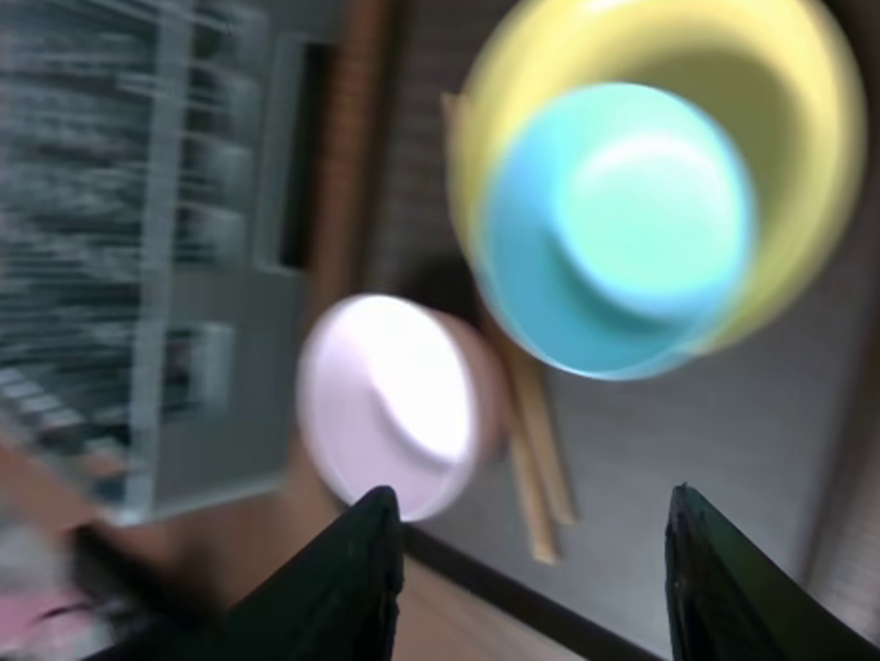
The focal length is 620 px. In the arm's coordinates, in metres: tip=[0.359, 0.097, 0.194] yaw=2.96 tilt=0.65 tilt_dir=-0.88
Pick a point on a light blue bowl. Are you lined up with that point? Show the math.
Light blue bowl: pixel (618, 220)
Where the gripper would land if it went straight down: (761, 383)
Offset right in the picture: about -0.065 m
Offset up in the picture: about 0.073 m
Picture right, in the arm's axes = (cos(yaw), sin(yaw)) = (cos(2.96), sin(2.96)) = (-0.984, 0.181)
Picture up, in the arm's axes = (-sin(yaw), cos(yaw)) = (-0.181, -0.984)
Move = offset right * picture right + offset up * picture up = -0.065 * (-0.984, 0.181) + 0.073 * (-0.181, -0.984) = (0.051, -0.084) m
New position = tip + move = (0.359, 0.097) + (0.051, -0.084) = (0.410, 0.013) m
Length of the move = sqrt(0.051^2 + (-0.084)^2) = 0.098 m
Lined up (within 0.02 m)? 0.098 >= 0.02, so no
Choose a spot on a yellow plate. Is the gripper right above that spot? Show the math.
Yellow plate: pixel (724, 39)
Where the gripper would land if it went straight down: (761, 383)
Offset right in the picture: about -0.016 m
Offset up in the picture: about 0.151 m
Picture right, in the arm's axes = (cos(yaw), sin(yaw)) = (cos(2.96), sin(2.96)) = (-0.984, 0.181)
Picture up, in the arm's axes = (-sin(yaw), cos(yaw)) = (-0.181, -0.984)
Move = offset right * picture right + offset up * picture up = -0.016 * (-0.984, 0.181) + 0.151 * (-0.181, -0.984) = (-0.012, -0.151) m
New position = tip + move = (0.359, 0.097) + (-0.012, -0.151) = (0.347, -0.054) m
Length of the move = sqrt((-0.012)^2 + (-0.151)^2) = 0.151 m
Lined up (within 0.02 m)? 0.151 >= 0.02, so no
